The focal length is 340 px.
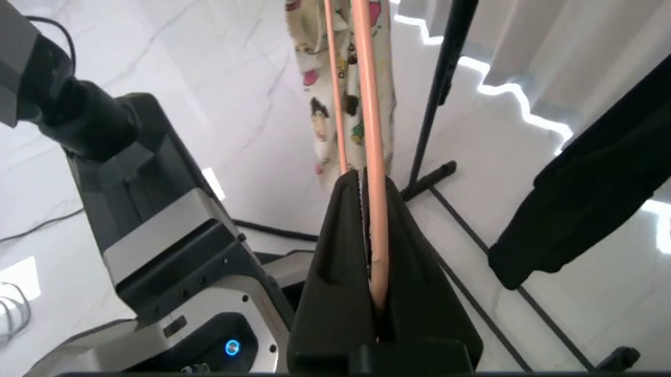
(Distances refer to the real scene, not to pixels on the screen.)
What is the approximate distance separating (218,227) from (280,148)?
884 mm

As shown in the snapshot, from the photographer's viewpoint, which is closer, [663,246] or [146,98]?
[146,98]

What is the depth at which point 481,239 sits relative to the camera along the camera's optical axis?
3.606ft

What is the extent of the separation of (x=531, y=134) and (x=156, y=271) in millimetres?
1315

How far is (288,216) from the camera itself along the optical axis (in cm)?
115.4

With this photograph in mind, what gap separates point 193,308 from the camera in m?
0.375

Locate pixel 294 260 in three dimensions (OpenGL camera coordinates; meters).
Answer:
(-0.102, -0.188, -0.872)

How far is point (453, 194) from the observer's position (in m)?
1.178

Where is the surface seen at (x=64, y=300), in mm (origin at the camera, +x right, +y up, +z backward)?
(-835, -350, -1027)

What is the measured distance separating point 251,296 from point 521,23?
1.245 meters

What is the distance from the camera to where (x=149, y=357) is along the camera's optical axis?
344 mm

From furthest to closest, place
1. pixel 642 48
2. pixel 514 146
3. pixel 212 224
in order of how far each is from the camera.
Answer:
pixel 514 146
pixel 642 48
pixel 212 224

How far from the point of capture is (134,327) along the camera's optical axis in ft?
1.198

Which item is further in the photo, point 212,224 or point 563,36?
point 563,36

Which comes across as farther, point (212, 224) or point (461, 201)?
point (461, 201)

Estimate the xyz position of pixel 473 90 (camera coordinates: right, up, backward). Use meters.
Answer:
(0.567, 0.394, -1.356)

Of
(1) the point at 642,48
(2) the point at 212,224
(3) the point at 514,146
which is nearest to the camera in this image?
(2) the point at 212,224

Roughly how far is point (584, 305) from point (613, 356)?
0.141 meters

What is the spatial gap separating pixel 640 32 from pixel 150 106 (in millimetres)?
1193

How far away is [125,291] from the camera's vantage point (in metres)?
0.384

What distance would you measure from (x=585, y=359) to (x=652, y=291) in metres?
0.321

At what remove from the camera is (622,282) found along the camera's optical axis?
1.012 metres

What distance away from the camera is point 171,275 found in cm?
39.7
